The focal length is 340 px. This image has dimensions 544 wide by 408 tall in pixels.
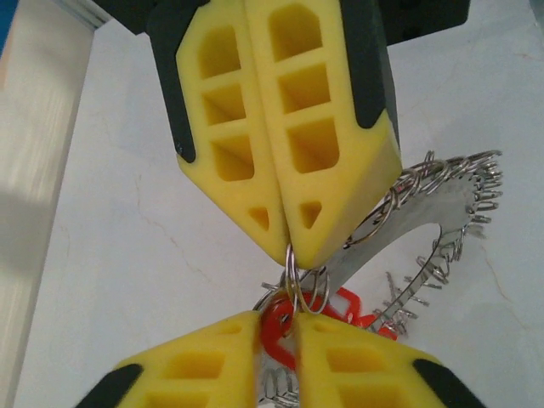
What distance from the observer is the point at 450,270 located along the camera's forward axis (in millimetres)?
248

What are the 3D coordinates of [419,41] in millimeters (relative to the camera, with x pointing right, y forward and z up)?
(139, 314, 154)

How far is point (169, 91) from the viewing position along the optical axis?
8.2 centimetres

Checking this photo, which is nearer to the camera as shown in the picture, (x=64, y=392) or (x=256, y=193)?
(x=256, y=193)

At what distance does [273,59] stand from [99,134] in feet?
1.978

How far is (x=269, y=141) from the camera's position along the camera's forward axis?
74 millimetres

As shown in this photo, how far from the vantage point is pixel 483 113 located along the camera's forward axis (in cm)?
26.8

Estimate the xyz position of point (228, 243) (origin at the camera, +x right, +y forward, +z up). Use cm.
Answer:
(-4.8, 36.5, -4.4)

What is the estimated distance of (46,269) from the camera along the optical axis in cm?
54.6

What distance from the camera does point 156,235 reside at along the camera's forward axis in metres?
0.429

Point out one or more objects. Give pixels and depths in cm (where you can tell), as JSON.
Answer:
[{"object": "red key", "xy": [351, 307]}, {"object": "pale table", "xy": [128, 256], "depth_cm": 44.6}, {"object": "small wire ring", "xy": [294, 276]}, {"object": "keyring", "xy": [416, 223]}]

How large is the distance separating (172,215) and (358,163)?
386 millimetres

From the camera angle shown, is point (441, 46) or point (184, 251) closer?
point (441, 46)

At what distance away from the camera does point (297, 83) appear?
0.071 metres

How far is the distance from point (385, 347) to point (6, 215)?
2.204 ft

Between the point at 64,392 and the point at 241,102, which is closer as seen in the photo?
the point at 241,102

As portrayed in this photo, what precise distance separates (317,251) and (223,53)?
0.052 meters

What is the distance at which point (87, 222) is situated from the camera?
1.713 ft
